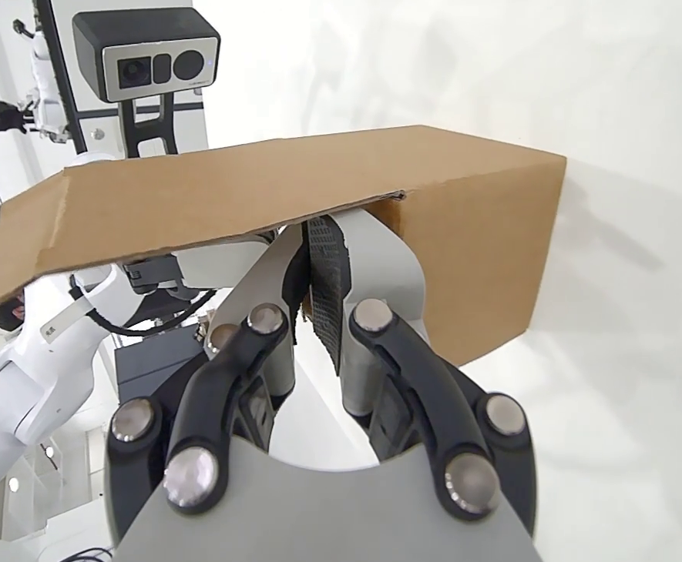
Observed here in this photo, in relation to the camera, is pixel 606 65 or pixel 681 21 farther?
pixel 606 65

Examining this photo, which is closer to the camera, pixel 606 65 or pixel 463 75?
pixel 606 65

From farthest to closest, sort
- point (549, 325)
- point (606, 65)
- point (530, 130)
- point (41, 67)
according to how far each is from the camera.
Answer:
1. point (41, 67)
2. point (549, 325)
3. point (530, 130)
4. point (606, 65)

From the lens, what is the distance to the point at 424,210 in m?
0.113

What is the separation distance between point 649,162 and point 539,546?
20.3 cm

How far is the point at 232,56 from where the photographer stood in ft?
1.361

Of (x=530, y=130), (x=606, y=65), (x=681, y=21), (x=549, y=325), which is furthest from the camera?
(x=549, y=325)

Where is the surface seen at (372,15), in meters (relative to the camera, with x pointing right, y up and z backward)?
(0.017, 0.156, -0.197)

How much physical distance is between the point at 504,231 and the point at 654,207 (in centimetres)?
4.8

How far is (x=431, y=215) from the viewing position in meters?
0.116

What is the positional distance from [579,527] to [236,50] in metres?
0.506

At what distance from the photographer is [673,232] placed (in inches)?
4.40

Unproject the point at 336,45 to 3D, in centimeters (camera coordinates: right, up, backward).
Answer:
(-0.6, 16.3, -23.7)

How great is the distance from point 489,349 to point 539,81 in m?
0.111

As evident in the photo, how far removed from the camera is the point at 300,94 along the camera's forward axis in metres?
0.300

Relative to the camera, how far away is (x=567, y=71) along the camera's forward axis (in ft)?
0.399

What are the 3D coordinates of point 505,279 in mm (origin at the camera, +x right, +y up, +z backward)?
(63, 0, -146)

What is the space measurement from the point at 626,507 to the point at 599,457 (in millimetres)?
21

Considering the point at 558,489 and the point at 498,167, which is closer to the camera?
the point at 498,167

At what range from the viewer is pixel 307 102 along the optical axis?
297mm

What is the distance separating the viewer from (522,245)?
14.2 centimetres

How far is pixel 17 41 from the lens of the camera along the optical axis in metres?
4.224

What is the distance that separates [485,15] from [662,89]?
77mm
